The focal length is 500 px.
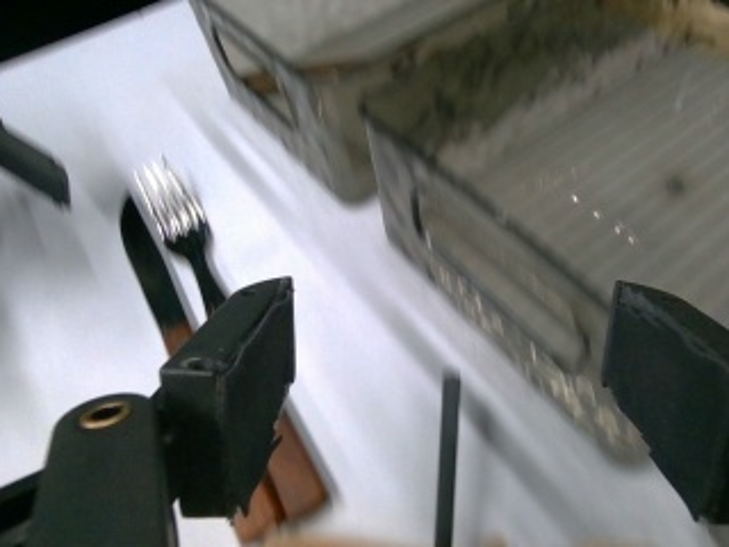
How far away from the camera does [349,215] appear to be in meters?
0.26

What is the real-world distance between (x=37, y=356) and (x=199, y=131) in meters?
0.16

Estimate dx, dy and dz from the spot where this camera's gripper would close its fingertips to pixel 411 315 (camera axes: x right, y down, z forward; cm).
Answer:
(0.4, 1.0, 10.8)

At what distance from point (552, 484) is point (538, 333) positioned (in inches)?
2.17

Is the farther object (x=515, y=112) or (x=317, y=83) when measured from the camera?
(x=515, y=112)

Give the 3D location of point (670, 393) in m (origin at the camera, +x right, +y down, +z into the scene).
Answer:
(0.049, 0.019, 0.075)

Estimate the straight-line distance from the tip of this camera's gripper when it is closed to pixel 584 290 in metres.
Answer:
0.04

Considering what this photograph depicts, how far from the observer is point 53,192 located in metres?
0.24

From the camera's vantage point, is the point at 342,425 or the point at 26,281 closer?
the point at 342,425

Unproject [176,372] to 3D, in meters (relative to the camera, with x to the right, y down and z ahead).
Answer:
(-0.025, 0.013, 0.067)

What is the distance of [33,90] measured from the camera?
38.0 centimetres

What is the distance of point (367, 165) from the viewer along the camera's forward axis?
0.24 metres

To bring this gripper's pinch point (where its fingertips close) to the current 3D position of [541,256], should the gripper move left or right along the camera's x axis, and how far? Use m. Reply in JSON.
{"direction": "right", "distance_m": 0.033}

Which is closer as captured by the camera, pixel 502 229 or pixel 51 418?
pixel 502 229

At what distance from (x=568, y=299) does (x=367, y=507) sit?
103mm

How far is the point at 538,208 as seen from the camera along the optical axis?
9.55 inches

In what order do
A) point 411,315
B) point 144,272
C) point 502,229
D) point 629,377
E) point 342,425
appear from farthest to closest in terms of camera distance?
point 144,272 > point 411,315 > point 342,425 > point 502,229 > point 629,377

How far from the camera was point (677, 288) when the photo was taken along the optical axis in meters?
0.20

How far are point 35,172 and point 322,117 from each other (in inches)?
5.42

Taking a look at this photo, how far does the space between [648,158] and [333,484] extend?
222 millimetres

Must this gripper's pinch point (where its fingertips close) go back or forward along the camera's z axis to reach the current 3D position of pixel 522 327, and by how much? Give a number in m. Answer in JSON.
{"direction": "forward", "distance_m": 0.060}

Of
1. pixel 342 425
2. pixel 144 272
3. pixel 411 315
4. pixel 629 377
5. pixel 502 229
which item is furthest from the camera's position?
pixel 144 272

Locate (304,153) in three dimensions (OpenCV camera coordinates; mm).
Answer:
(-31, -64, 266)

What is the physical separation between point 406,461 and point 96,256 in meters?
0.20

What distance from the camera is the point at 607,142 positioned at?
0.26m

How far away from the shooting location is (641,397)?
0.08 meters

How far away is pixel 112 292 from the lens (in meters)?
0.26
